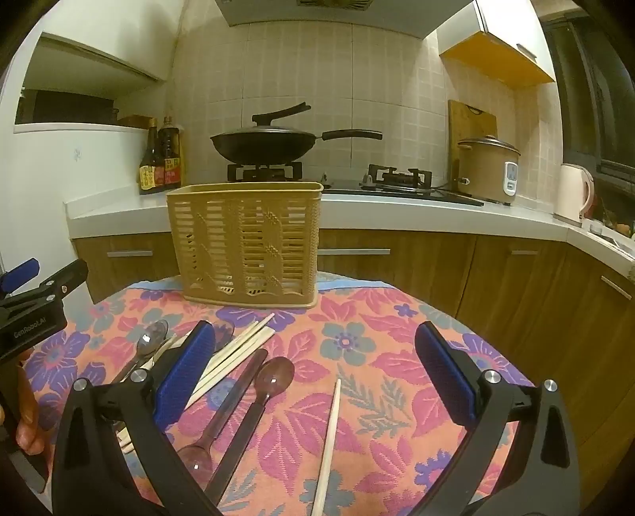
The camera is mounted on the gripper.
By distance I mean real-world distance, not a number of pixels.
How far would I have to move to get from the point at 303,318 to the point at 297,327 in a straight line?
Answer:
approx. 1.9cm
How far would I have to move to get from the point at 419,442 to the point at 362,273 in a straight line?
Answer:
approx. 36.0cm
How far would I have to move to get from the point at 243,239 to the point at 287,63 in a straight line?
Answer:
approx. 92.9cm
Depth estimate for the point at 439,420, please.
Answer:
approx. 14.8cm
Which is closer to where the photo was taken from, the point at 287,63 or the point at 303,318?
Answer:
the point at 303,318
